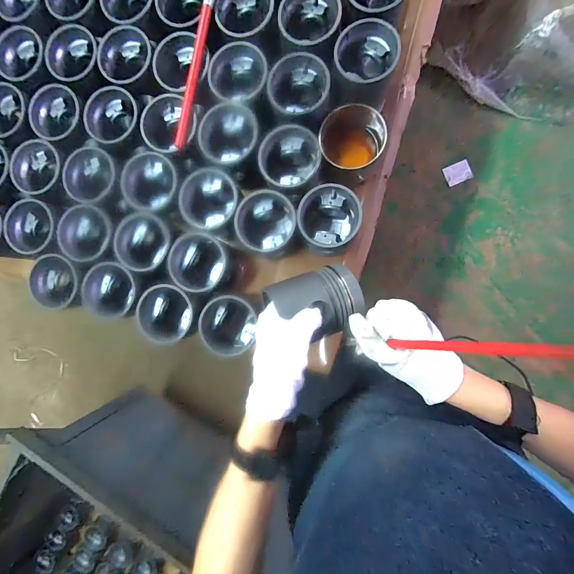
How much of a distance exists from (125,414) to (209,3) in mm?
1236

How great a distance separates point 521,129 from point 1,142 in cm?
171.5

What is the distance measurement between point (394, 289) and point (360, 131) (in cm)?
98.3

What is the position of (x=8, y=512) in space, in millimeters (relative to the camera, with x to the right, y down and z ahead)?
(-945, 763, 926)

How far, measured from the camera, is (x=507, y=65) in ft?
4.03

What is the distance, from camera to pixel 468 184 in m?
1.31

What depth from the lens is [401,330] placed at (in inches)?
11.90

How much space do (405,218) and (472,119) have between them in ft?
1.59

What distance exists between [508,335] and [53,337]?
234.8 centimetres

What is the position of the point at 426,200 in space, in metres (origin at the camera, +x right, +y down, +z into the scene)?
(0.653, -0.406, 1.277)

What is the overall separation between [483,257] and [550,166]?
46.2 cm

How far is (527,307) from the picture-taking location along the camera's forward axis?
1226 millimetres

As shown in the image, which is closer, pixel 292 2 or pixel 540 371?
pixel 292 2

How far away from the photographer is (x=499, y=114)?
1157mm

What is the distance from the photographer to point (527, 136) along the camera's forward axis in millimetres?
1187

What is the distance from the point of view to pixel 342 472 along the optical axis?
28.5cm

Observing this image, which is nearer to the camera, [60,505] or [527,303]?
[60,505]

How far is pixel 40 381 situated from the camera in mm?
1559

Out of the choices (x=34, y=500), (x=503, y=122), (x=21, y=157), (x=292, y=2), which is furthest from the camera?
(x=503, y=122)

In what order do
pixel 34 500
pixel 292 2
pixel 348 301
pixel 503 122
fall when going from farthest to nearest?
pixel 503 122, pixel 34 500, pixel 292 2, pixel 348 301

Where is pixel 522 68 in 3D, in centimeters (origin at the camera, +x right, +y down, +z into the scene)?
(105.0, -97.1, 121.6)

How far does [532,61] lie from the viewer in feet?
3.90

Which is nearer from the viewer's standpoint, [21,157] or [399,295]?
[21,157]
